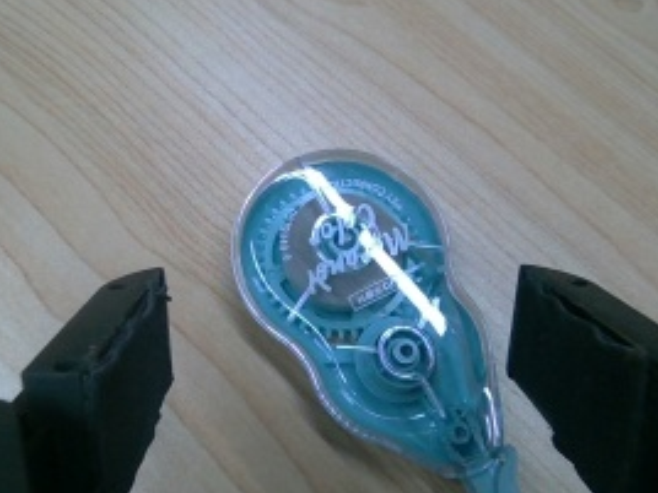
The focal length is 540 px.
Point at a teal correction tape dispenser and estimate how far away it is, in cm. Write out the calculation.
Pixel: (364, 324)
Edge pixels: (312, 381), (475, 311)
Size in the image = sqrt((475 - 312)^2 + (381 - 311)^2) = 177 px
True size: about 4.1 cm
Distance = focal length * true size / size in the image = 540 * 4.1 / 177 = 12.5 cm
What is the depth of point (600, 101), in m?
0.155
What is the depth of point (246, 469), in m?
0.120
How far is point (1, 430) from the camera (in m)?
0.061
